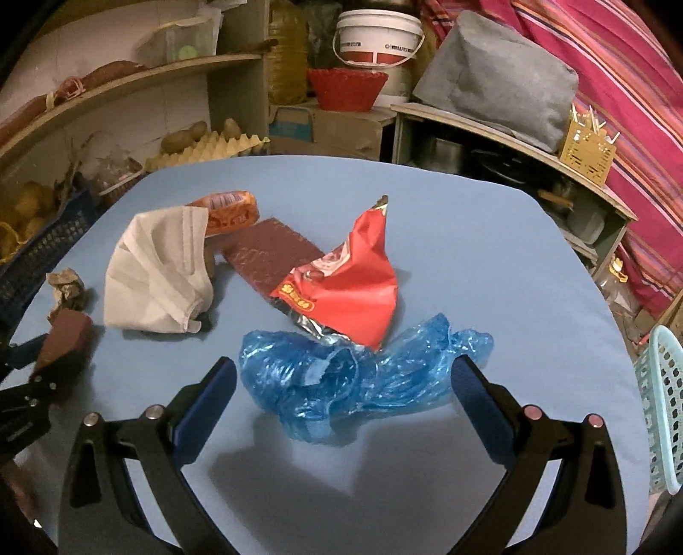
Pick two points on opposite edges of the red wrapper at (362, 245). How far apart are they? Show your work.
Physical size ≈ 8.4 cm
Edges: (322, 325), (387, 198)
Size in the image = sqrt((387 - 322)^2 + (325 - 198)^2) = 143 px
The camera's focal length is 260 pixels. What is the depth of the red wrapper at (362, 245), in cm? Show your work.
Distance = focal length * physical size / size in the image = 260 * 8.4 / 143 = 15.3 cm
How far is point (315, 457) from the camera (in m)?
0.114
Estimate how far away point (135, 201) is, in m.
0.303
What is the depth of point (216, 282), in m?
0.196
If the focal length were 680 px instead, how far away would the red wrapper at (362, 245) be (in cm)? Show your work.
Distance = focal length * physical size / size in the image = 680 * 8.4 / 143 = 39.9 cm
